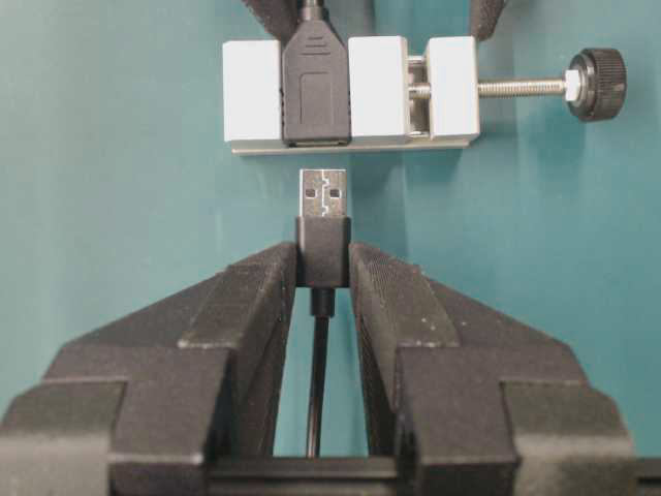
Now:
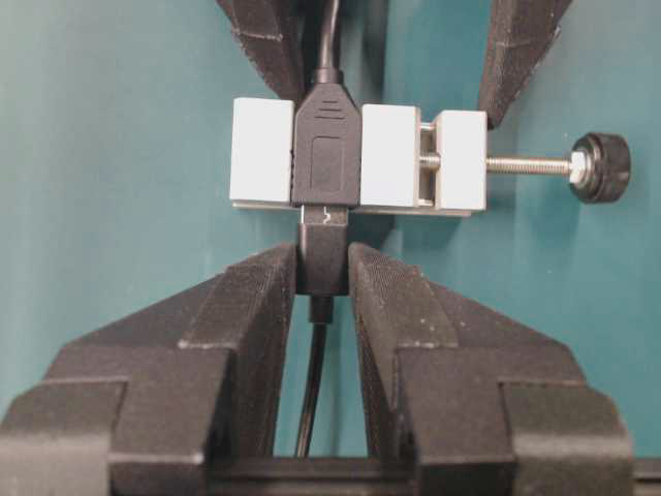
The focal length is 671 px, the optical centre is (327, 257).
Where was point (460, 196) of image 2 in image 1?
[451, 123]
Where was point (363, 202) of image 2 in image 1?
[354, 134]
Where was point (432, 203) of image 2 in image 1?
[427, 134]
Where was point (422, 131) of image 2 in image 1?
[413, 62]
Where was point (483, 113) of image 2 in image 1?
[471, 37]
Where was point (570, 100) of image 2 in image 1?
[563, 21]
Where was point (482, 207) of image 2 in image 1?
[476, 132]
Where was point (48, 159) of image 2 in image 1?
[56, 132]
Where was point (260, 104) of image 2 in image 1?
[246, 47]
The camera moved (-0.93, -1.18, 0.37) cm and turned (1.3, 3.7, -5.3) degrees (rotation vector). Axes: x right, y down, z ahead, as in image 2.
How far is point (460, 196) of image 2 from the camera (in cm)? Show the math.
Same point in image 1: (451, 123)
Lens distortion: small
Without the rotation = (451, 123) rotated by (-1.3, -3.7, 5.3) degrees = (417, 150)
Parallax in y = 150 - 196 = -46 px
Pixels from centre = 150 - 257 = -107 px
Depth = (focal length * move down - pixels from centre * move ahead) / parallax = (671 * (-1.18) - (-107) * 0.37) / (-46) = (-791.78 - (-39.59)) / (-46) = -752.19 / (-46) = 16.4 cm
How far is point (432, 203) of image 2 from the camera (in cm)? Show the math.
Same point in image 1: (427, 134)
Lens distortion: small
Without the rotation = (427, 134) rotated by (-1.3, -3.7, 5.3) degrees = (393, 158)
Parallax in y = 158 - 203 = -45 px
Pixels from centre = 158 - 257 = -99 px
Depth = (focal length * move down - pixels from centre * move ahead) / parallax = (671 * (-1.18) - (-99) * 0.37) / (-45) = (-791.78 - (-36.63)) / (-45) = -755.15 / (-45) = 16.8 cm
